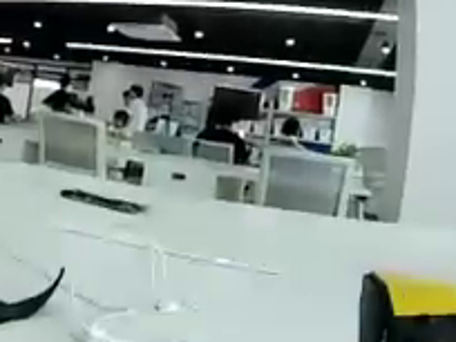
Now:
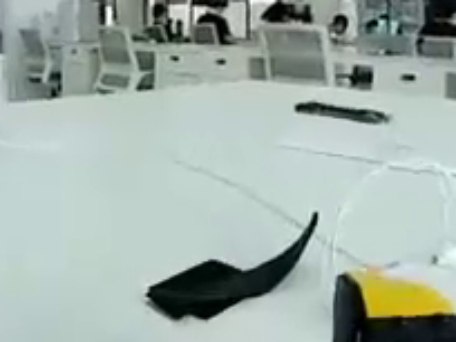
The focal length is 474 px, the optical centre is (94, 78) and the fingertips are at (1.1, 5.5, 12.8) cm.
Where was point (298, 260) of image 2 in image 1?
[47, 300]
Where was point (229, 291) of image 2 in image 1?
out of view
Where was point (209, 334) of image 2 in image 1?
out of view
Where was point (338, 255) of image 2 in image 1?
[78, 300]
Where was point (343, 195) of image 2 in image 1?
[85, 262]
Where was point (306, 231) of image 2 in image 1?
[54, 281]
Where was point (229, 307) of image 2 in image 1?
[0, 323]
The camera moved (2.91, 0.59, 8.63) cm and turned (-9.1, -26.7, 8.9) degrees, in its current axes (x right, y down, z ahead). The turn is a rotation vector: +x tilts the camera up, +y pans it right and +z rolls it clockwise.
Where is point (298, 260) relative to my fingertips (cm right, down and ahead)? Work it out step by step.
Same point in image 1: (47, 300)
Lens distortion: noticeable, but triangulation still works here
Corrected for the turn = (47, 300) rotated by (9.1, 26.7, -8.9) degrees = (303, 214)
Parallax in y = 214 - 260 = -46 px
Pixels from centre = 214 - 78 = 136 px
Depth = (focal length * move down - pixels from centre * move ahead) / parallax = (474 * 0.59 - 136 * 8.63) / (-46) = (279.66 - 1173.68) / (-46) = -894.02 / (-46) = 19.4 cm
Right of the camera ~ 9.5 cm
Down from the camera ~ 8.5 cm
From the fingertips = (right, down, depth) - fingertips = (9.5, 8.5, 19.4) - (1.1, 5.5, 12.8) = (8.4, 3.0, 6.6) cm
If I closed now, would that point be between the fingertips? no
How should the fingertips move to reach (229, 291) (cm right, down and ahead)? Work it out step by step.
Same point in image 1: out of view, so can't triangulate
Depth ~ 18.1 cm
Right of the camera ~ 5.7 cm
Down from the camera ~ 9.1 cm
From the fingertips = (right, down, depth) - fingertips = (5.7, 9.1, 18.1) - (1.1, 5.5, 12.8) = (4.6, 3.6, 5.3) cm
If I closed now, would that point be between the fingertips? no
